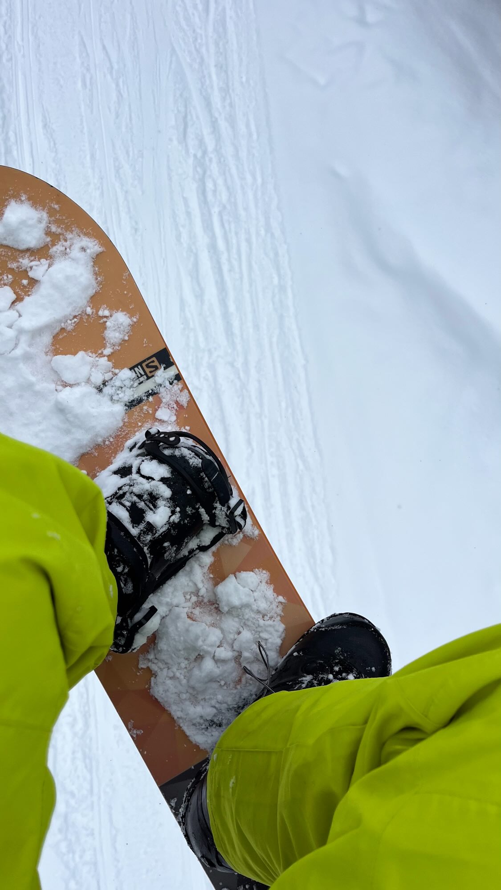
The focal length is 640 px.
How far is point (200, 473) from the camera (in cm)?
68.2
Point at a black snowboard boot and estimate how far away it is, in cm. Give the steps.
Location: (296, 673)
Opposite edges: (185, 836), (362, 617)
Span in the image = √((362 − 185)² + (836 − 617)²) = 282 px
Actual span ≈ 30.0 cm
Depth = focal length × actual span / span in the image = 640 × 30.0 / 282 = 68.1 cm
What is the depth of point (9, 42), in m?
0.942
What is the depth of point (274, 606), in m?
0.733
